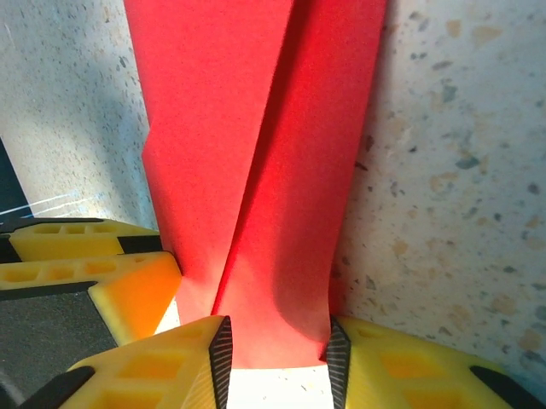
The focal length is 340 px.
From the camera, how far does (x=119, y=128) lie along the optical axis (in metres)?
0.16

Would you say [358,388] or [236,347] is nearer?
[358,388]

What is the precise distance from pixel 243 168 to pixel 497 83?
0.06 meters

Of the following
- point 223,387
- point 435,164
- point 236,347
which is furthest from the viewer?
point 236,347

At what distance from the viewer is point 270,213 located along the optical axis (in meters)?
0.09

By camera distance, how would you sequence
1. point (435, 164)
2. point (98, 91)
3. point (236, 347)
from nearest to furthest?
1. point (435, 164)
2. point (236, 347)
3. point (98, 91)

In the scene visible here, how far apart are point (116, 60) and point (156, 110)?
4.1 cm

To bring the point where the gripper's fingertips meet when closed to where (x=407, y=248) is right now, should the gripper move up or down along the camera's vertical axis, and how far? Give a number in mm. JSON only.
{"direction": "up", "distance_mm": 26}

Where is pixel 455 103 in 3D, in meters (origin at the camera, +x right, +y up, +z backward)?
(0.029, 0.017, -0.053)

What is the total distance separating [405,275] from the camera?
7.1 cm

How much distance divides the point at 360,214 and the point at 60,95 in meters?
0.21

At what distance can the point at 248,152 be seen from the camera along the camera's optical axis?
8.9cm

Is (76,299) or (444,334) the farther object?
(76,299)

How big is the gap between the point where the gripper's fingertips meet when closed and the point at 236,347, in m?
0.05

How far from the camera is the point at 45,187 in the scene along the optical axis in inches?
14.63

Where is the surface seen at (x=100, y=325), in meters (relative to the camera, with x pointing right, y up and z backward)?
(-0.057, -0.038, -0.108)

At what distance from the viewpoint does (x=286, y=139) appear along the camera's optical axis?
78mm

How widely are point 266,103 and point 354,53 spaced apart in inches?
0.97

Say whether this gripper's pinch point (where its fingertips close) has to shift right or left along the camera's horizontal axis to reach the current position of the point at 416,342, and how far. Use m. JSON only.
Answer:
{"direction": "right", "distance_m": 0.030}

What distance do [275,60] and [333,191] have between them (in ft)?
0.10

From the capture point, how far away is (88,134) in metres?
0.19

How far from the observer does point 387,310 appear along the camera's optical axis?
0.255 feet

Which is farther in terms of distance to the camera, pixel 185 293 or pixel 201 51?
pixel 185 293

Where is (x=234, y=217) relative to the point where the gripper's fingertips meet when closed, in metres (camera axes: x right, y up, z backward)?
(-0.014, 0.032, -0.011)

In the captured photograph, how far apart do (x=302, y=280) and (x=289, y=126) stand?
4.3cm

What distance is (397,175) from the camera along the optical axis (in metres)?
0.06

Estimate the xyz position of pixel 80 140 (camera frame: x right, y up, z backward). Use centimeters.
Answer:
(-12.2, 4.3, -20.9)
